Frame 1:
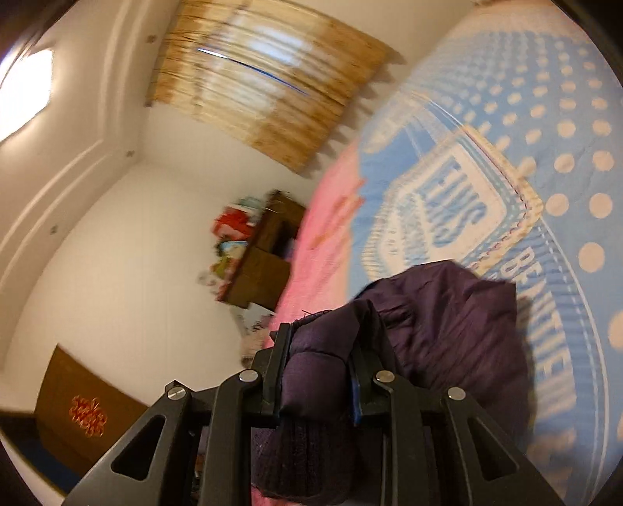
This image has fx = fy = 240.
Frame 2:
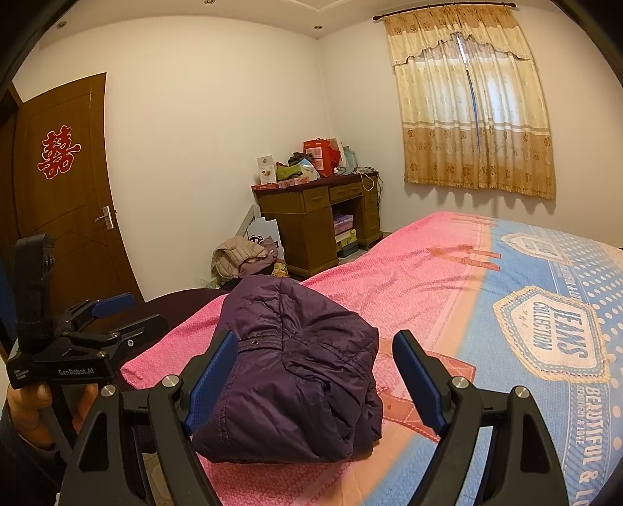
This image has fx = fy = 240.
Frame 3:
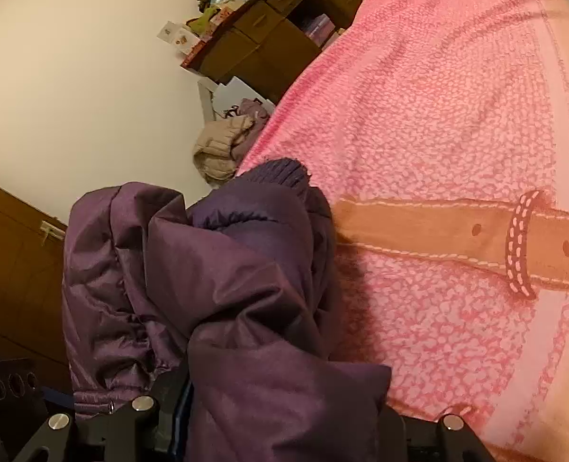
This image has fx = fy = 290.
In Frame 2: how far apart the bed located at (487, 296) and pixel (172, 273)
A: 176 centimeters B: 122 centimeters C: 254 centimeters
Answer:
A
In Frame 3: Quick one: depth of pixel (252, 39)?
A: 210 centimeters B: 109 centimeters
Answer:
B
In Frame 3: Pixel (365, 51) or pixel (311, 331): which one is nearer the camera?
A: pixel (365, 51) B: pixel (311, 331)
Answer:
B
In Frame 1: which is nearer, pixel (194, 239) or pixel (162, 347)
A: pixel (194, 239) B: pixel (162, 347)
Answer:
B
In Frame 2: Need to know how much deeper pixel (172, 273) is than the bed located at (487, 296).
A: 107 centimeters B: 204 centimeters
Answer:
A
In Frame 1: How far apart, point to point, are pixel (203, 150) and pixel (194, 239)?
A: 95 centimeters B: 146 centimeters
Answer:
A
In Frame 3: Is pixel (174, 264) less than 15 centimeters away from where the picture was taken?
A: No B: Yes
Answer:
B
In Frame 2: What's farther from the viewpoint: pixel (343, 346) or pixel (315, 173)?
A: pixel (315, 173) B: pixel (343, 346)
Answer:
A
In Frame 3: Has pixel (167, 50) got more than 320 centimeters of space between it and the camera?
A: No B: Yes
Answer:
A
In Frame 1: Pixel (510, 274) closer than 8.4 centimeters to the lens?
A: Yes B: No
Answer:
B
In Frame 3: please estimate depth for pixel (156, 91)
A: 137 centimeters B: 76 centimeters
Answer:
A
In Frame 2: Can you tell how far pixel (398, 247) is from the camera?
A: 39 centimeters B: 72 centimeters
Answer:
B
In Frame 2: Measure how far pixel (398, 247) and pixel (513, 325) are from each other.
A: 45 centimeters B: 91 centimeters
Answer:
A
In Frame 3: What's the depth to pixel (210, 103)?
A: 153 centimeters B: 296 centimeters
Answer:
A
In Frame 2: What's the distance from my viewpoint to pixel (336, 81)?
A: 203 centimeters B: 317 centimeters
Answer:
A
